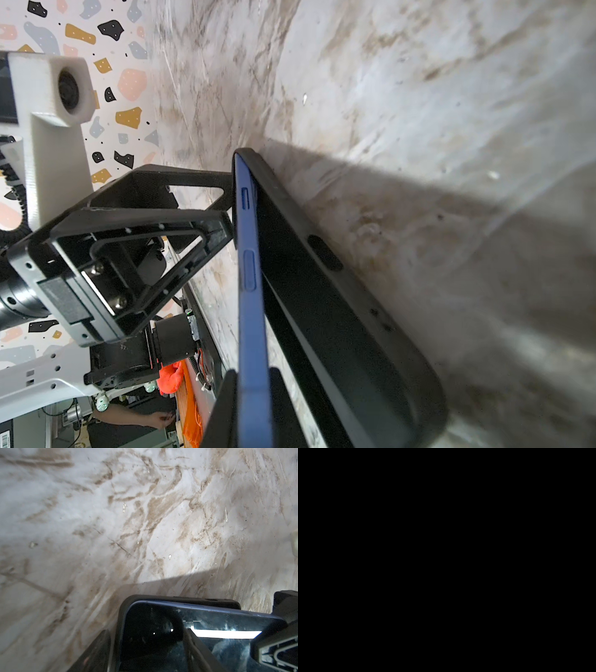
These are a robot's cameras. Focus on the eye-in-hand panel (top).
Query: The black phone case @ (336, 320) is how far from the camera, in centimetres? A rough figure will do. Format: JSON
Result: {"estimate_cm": 10}
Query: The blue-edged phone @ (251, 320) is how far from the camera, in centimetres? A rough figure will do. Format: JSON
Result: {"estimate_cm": 8}
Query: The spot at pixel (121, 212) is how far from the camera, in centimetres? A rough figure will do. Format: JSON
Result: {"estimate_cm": 13}
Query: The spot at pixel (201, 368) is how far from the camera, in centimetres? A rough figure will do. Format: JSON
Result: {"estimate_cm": 44}
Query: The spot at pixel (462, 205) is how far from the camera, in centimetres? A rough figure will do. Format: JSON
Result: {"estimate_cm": 8}
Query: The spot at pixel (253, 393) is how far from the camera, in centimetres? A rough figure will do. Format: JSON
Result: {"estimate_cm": 7}
